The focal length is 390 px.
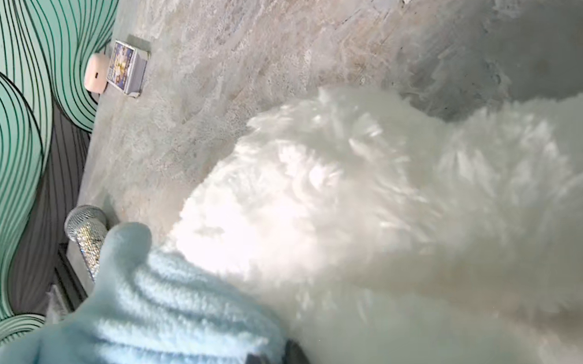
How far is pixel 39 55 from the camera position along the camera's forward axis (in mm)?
609

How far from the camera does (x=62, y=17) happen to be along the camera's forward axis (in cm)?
61.3

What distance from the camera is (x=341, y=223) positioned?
0.10 metres

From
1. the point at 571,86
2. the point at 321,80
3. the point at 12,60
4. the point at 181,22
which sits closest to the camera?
the point at 571,86

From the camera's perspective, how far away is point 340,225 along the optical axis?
10.0cm

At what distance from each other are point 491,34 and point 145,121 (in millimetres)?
413

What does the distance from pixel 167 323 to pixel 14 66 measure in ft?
2.20

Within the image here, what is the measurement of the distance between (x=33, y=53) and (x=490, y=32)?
0.67 meters

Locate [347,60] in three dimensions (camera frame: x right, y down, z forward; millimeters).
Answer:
(38, -77, 259)

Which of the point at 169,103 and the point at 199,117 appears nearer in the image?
the point at 199,117

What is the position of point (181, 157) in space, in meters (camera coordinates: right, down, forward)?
(-0.117, -0.026, 0.413)

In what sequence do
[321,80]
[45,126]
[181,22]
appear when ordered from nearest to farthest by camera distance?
[321,80] → [181,22] → [45,126]

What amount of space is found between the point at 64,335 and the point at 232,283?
0.06 m

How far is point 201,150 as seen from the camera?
0.39 metres

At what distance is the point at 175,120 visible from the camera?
43.2cm

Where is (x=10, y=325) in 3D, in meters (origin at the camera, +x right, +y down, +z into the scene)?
(-0.499, 0.235, 0.698)

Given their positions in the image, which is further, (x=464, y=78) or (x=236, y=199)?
(x=464, y=78)

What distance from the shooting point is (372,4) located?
24.8 cm

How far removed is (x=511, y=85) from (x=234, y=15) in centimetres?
26.0

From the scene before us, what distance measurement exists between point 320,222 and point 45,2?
0.70 meters

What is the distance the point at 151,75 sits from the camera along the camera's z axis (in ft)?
1.62

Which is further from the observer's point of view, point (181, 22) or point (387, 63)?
point (181, 22)

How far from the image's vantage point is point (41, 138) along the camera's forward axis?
64.5 cm
